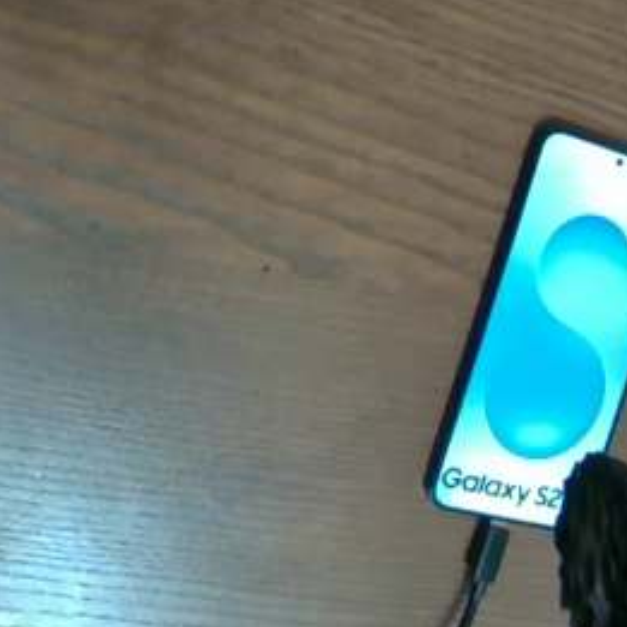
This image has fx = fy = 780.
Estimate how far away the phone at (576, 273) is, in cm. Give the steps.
Physical size ≈ 15.9 cm
Opposite edges: (499, 517), (618, 142)
Size in pixels = √((618 - 499)² + (517 - 142)²) = 393 px
Distance from the camera = focal length · physical size / size in pixels = 780 · 15.9 / 393 = 31.6 cm
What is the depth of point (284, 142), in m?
0.284
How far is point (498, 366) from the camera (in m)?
0.309
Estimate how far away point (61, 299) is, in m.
0.270
